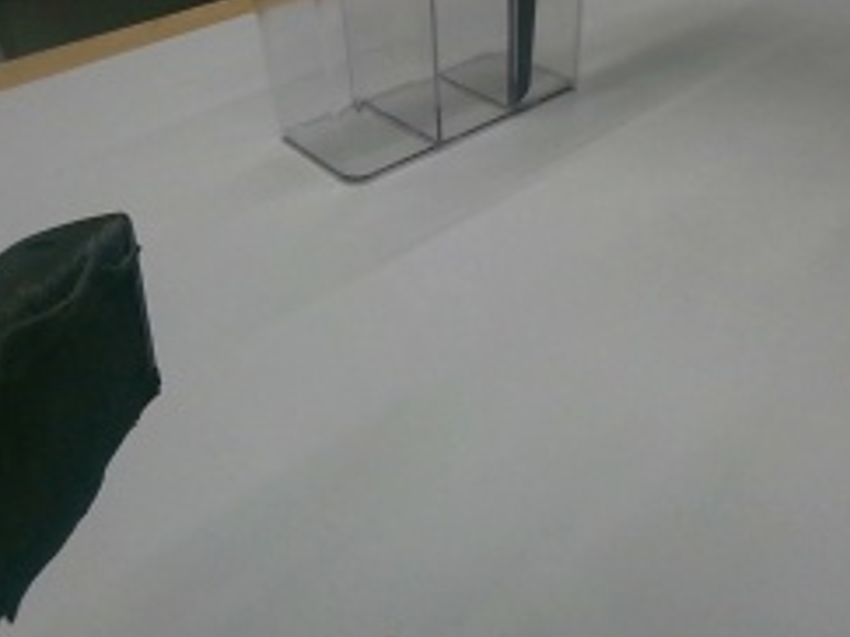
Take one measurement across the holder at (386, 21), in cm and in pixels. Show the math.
Physical size ~ 13.5 cm
Opposite edges: (260, 21), (578, 21)
Apparent size = 578 - 260 = 318 px
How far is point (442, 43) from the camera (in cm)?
28.8
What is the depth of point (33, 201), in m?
0.297
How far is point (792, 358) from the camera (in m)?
0.212
